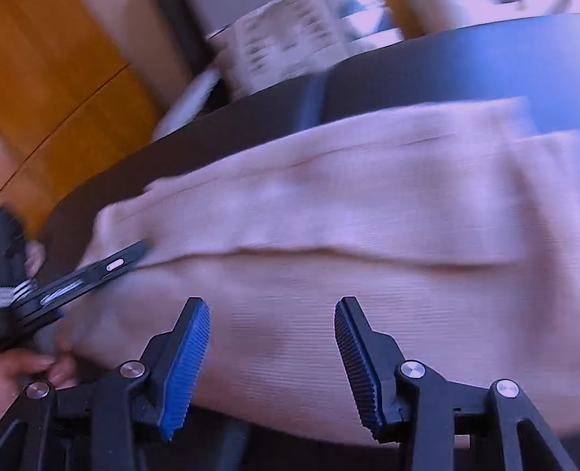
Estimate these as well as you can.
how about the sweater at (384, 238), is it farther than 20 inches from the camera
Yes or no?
No.
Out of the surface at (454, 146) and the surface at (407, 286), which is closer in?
The surface at (407, 286).
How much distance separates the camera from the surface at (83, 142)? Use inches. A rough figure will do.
41 inches.
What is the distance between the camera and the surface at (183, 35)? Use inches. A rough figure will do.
39 inches.
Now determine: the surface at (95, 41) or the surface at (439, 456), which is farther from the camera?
The surface at (95, 41).
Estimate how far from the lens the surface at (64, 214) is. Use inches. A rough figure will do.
26 inches.
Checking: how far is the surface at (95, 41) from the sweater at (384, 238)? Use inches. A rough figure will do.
61 inches.
